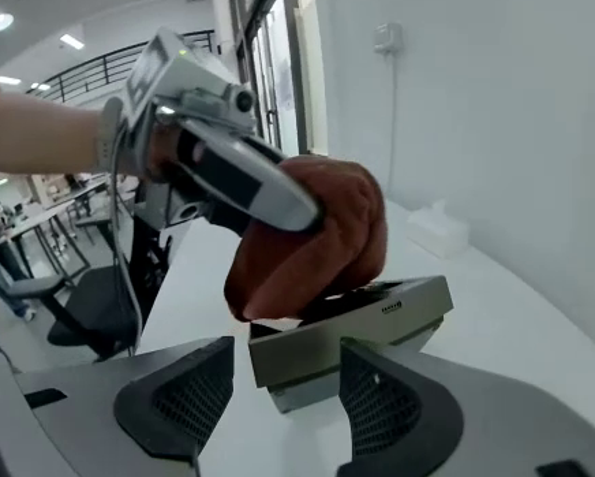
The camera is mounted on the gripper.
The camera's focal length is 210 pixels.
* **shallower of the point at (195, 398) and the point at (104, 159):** The point at (195, 398).
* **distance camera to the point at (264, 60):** 211.7 centimeters.
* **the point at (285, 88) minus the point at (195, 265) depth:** 151.2 centimeters.
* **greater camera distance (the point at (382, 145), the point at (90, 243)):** The point at (90, 243).
